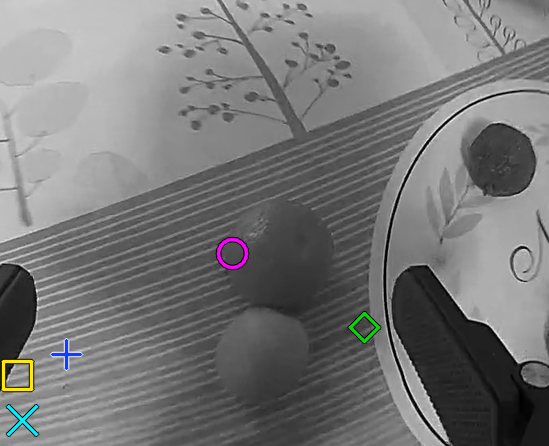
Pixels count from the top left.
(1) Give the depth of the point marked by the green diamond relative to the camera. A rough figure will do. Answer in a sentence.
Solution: In camera coordinates, the point marked by the green diamond has a depth of 20 cm.
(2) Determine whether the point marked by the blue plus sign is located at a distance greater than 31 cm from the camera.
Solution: No
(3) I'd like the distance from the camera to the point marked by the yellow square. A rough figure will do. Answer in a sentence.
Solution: The distance between the lens and the point marked by the yellow square is 18 cm.
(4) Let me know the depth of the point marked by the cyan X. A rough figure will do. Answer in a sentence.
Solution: Relative to the camera, the point marked by the cyan X sits at a depth of 17 cm.
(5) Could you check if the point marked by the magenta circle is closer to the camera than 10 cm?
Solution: No
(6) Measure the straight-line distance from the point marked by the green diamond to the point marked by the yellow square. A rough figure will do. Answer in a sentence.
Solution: The direct distance between the point marked by the green diamond and the point marked by the yellow square works out to 15 cm.
